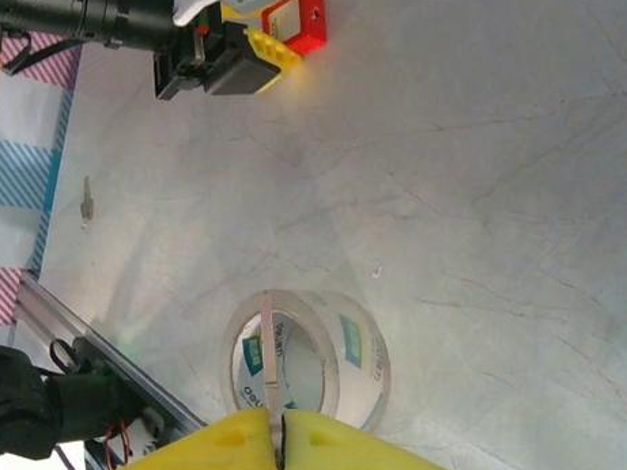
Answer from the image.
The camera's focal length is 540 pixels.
Give the depth of the key at (x=87, y=204) relative to the camera. Use a full sentence. Measured from the camera, the key at (x=87, y=204) is 23.9 inches away.
the depth at the padlock at (x=299, y=19)? Use a full sentence. The depth of the padlock at (x=299, y=19) is 14.4 inches.
The padlock at (x=299, y=19) is how far from the key at (x=87, y=204)? Use a full sentence. The real-world distance between the key at (x=87, y=204) and the padlock at (x=299, y=19) is approximately 14.5 inches.
How long would a straight line from the surface at (x=517, y=132) to the surface at (x=101, y=120) be? Use a full sentence. Taking depth into account, the surface at (x=517, y=132) and the surface at (x=101, y=120) are 19.0 inches apart.
What's the depth of the surface at (x=64, y=420) in this frame? Use a full sentence. The surface at (x=64, y=420) has a depth from the camera of 17.7 inches.
How far back from the lens is the surface at (x=101, y=120)? Use a full sentence. Seen from the camera, the surface at (x=101, y=120) lies at a depth of 23.8 inches.
depth of the surface at (x=425, y=50)
Use a full sentence. The surface at (x=425, y=50) appears at a camera distance of 12.8 inches.
